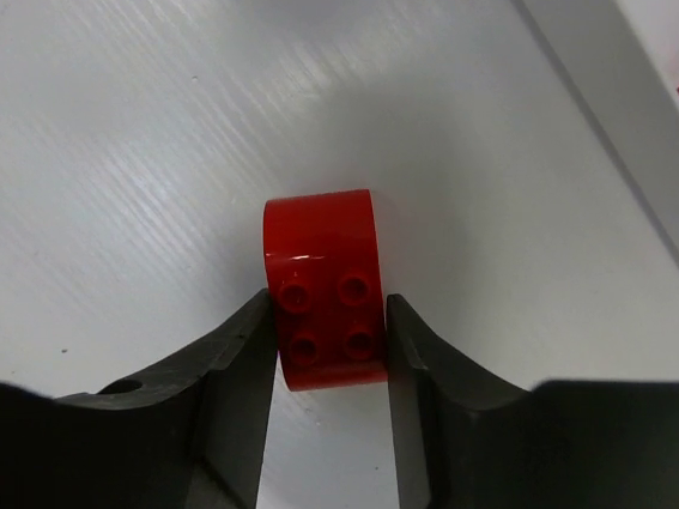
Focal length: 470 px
how about the spot at (316, 295), is it farther than 9.4 centimetres from the camera

yes

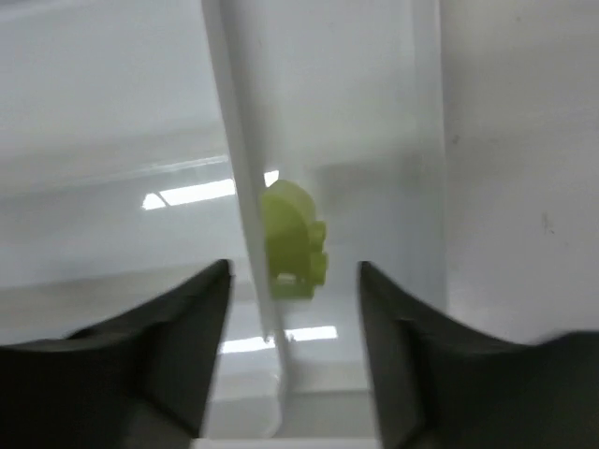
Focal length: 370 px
how about the spot at (306, 178), is it farther than 10 centimetres from the camera

yes

